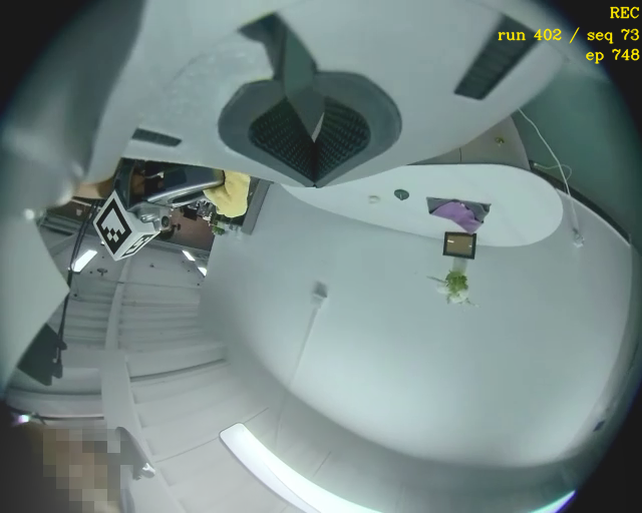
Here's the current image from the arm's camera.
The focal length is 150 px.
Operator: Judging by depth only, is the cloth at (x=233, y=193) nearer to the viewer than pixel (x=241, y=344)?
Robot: yes
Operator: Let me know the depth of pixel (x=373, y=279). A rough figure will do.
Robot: 88 centimeters
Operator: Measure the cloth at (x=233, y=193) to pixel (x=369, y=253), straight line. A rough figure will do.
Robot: 86 centimeters
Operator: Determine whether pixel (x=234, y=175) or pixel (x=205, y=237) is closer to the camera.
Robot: pixel (x=234, y=175)
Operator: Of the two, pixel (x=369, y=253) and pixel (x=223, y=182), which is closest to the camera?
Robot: pixel (x=223, y=182)
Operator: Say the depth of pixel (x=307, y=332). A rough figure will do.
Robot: 103 centimeters
